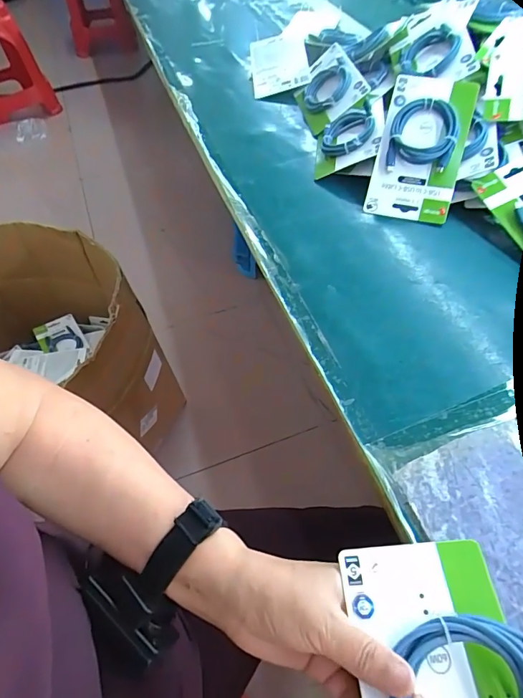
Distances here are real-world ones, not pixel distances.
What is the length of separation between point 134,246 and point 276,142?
1.529m

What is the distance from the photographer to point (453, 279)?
1.481ft

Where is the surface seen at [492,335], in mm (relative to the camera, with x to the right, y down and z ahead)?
(225, -13, 406)

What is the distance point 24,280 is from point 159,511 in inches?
37.16

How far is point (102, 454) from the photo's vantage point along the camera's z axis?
0.994 ft

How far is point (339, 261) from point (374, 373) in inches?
6.00

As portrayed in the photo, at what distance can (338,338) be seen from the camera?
41.6 centimetres

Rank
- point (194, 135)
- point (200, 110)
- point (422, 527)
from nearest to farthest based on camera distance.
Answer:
point (422, 527) < point (194, 135) < point (200, 110)

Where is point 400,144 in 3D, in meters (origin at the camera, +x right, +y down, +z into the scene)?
(0.171, -0.251, 0.511)

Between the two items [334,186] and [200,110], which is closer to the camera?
[334,186]

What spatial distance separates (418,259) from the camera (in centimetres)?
47.1

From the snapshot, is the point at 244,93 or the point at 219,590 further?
the point at 244,93

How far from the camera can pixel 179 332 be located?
1.394m

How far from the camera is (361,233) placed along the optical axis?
0.508 meters

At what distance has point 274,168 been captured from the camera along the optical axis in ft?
1.963

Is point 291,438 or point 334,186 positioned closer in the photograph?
point 334,186

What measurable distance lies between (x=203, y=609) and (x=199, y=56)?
978mm

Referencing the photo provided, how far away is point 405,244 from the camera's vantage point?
48.8cm

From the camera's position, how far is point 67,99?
2.291 metres

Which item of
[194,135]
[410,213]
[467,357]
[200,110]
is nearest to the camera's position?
[467,357]

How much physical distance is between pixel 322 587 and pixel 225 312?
1.153 m

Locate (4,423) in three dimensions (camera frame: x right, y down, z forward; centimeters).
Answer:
(-16.9, 4.9, 27.4)

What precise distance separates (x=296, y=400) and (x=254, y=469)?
231 mm
